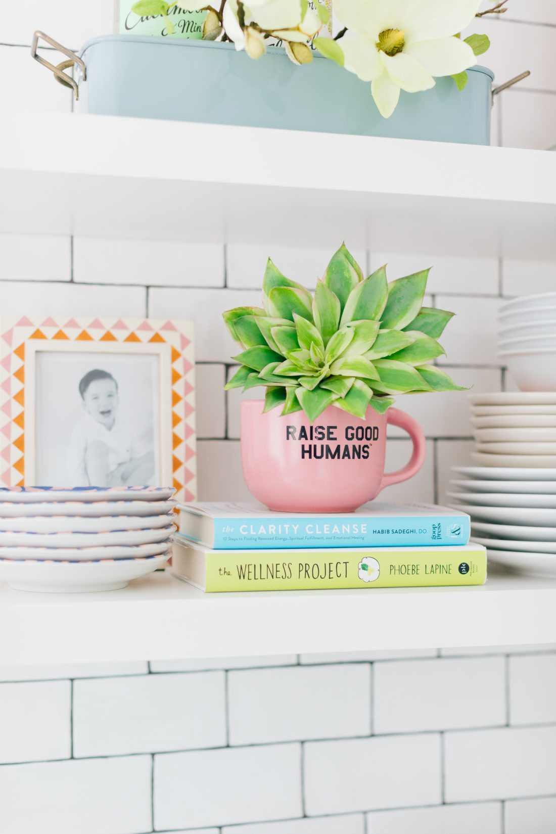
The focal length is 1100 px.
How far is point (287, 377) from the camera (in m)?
0.883
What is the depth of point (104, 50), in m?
0.883
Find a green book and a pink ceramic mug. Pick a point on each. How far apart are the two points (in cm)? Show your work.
Green book: at (328, 567), depth ≈ 86.1 cm
Pink ceramic mug: at (321, 458), depth ≈ 89.2 cm
Offset in the image plane ≈ 8.5 cm
Depth offset = 89.2 - 86.1 = 3.1 cm
Total distance = sqrt(offset in the image plane^2 + depth offset^2) = sqrt(8.5^2 + 3.1^2) = 9.0 cm
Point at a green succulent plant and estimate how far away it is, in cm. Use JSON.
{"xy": [339, 340], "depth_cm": 86.9}
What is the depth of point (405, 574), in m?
0.872
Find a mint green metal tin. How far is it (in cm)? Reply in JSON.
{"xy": [267, 92], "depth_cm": 89.9}
